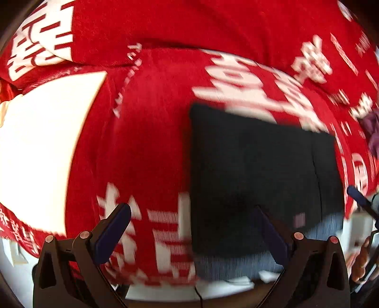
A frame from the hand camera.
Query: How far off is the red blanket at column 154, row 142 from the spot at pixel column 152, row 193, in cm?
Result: 7.6 cm
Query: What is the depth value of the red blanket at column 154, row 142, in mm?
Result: 216 mm
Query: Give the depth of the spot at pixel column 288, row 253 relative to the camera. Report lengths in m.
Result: 0.051 m
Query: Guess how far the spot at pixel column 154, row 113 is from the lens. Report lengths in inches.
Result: 9.2 in
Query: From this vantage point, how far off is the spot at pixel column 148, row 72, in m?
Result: 0.277 m
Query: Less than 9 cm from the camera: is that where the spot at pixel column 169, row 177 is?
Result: nope
